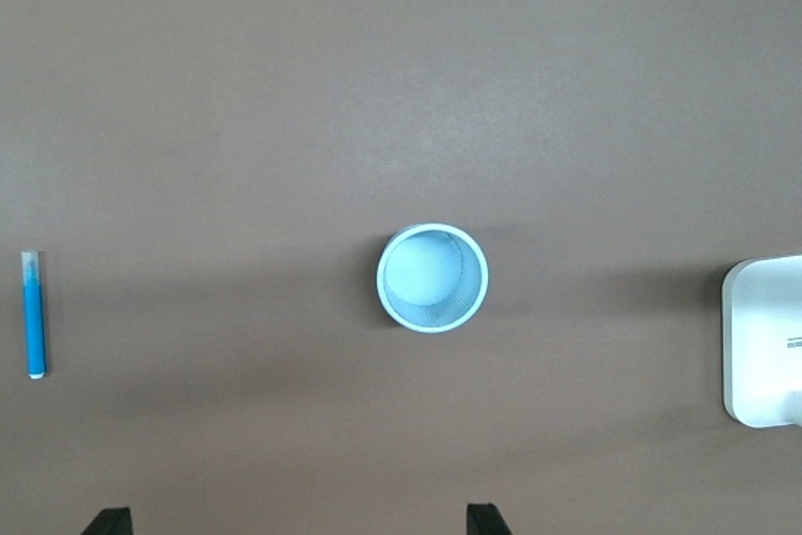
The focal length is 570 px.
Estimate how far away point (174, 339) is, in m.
0.579
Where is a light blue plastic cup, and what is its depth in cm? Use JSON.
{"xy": [433, 274], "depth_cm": 55.1}
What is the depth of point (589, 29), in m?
0.506
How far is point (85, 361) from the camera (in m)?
0.588
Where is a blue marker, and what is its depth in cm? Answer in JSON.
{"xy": [31, 256], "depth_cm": 56.4}
